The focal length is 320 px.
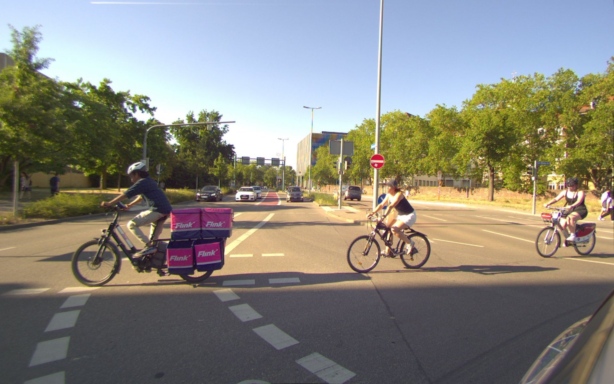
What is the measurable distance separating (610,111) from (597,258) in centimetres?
4288

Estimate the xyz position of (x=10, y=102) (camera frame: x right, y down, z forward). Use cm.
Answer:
(-1011, -286, 1096)

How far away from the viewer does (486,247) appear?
7.75 metres

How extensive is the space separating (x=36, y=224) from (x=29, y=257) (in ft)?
22.0

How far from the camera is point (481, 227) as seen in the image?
39.3ft

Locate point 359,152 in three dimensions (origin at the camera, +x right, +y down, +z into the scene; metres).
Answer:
(12.75, -7.82, 71.50)

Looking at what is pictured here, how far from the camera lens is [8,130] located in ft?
37.6

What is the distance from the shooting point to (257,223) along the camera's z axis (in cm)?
1248

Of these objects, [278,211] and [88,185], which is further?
[88,185]

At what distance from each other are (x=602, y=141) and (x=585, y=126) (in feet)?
9.15

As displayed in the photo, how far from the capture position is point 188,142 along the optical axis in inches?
2948

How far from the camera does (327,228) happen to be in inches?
439

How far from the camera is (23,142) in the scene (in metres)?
11.3

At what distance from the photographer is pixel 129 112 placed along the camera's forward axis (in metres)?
38.4

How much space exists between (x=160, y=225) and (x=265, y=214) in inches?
448

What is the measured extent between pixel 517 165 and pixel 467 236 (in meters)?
46.3

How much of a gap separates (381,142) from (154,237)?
64.8 metres

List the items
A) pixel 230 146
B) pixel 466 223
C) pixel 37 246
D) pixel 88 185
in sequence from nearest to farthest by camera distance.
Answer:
pixel 37 246 < pixel 466 223 < pixel 88 185 < pixel 230 146

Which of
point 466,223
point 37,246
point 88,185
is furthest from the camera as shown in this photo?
point 88,185

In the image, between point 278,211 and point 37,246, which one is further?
point 278,211

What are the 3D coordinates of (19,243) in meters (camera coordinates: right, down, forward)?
(-7.17, 1.34, 8.04)

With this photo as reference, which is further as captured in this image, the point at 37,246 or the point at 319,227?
the point at 319,227

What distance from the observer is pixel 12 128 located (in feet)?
41.6
